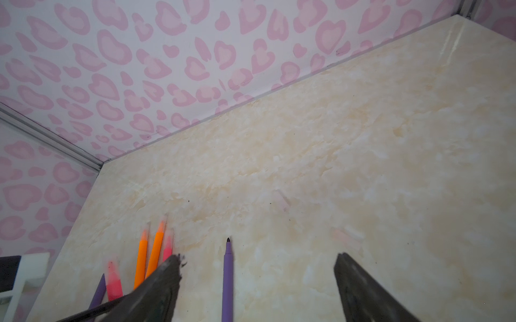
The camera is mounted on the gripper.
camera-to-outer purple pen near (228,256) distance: 0.304 metres.
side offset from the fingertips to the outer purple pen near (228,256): Left 0.045 metres.
